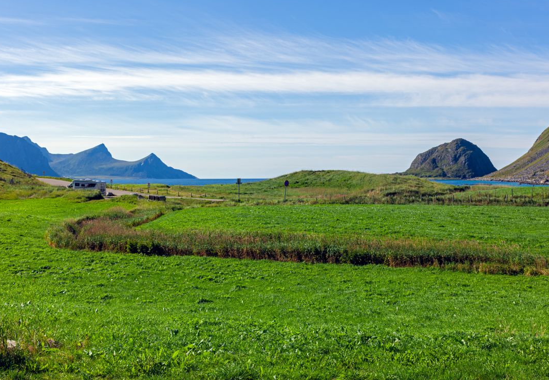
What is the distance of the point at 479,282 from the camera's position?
27064 millimetres

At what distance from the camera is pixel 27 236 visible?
37.8m

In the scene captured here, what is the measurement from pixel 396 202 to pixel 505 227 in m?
27.5

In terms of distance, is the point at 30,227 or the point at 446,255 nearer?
the point at 446,255

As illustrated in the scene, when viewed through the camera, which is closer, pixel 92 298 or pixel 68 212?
pixel 92 298

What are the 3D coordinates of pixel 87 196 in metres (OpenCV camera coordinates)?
(-31.49, 1.20, 75.33)

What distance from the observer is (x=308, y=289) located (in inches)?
976

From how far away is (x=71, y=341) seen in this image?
13123 mm

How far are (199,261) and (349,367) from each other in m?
21.0

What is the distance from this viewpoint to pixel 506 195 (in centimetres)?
6859

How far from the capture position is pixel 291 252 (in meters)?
33.2

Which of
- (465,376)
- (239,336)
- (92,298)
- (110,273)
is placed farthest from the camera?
(110,273)

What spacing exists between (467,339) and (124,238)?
27872mm

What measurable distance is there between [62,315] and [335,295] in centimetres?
1271

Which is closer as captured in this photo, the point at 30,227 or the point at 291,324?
the point at 291,324

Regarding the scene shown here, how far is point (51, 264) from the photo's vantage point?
28.5m

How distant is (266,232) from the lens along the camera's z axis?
40.0 m

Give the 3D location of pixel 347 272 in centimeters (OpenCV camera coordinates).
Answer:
(461, 521, 2912)

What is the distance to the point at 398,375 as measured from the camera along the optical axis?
11.2m

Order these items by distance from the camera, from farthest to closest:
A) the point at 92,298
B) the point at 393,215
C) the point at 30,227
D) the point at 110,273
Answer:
the point at 393,215, the point at 30,227, the point at 110,273, the point at 92,298

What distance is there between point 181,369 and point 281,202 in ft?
206

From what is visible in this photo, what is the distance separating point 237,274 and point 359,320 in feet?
36.6

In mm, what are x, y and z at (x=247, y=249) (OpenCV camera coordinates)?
(-2031, 4427, 33717)
